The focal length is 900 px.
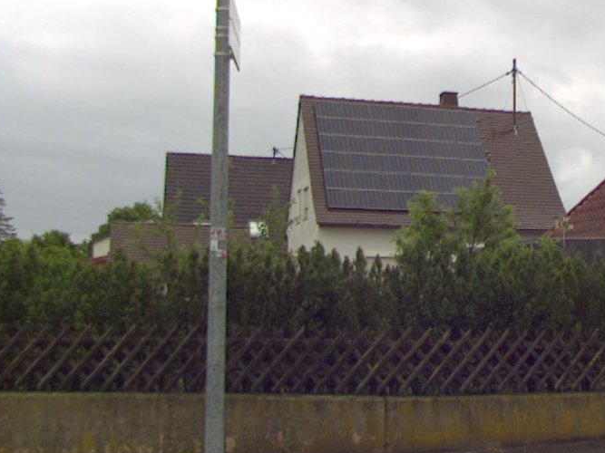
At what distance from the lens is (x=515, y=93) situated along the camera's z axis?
34.8 metres

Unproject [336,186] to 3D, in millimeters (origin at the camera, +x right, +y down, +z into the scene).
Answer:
(1221, -1331, 31098)

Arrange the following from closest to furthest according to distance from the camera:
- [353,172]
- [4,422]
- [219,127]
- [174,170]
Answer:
1. [219,127]
2. [4,422]
3. [353,172]
4. [174,170]

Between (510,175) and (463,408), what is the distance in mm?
26103

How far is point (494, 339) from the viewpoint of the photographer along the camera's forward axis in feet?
26.2

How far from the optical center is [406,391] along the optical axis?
7.87 metres

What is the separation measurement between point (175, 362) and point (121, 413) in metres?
0.61

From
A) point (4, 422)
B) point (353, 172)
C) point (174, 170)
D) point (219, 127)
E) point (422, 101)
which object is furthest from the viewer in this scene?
point (174, 170)

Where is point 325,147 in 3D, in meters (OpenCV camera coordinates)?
(0.88, -2.73, 32.31)

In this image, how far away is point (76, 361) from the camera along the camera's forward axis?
8.05 metres

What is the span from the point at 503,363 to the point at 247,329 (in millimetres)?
2363

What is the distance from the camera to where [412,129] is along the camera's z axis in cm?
3356

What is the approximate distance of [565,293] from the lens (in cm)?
824

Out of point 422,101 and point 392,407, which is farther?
point 422,101

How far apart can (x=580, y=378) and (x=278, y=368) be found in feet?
9.23

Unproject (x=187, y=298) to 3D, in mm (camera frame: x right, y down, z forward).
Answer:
(-1054, 651, 8521)

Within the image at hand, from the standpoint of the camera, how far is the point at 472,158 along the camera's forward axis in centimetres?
3306

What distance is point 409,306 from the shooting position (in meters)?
8.22

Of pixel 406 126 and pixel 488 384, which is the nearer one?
pixel 488 384

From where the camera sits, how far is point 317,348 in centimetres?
831

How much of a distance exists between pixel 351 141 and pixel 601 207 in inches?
473

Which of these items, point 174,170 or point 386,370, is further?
point 174,170

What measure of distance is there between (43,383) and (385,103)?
27.3 metres
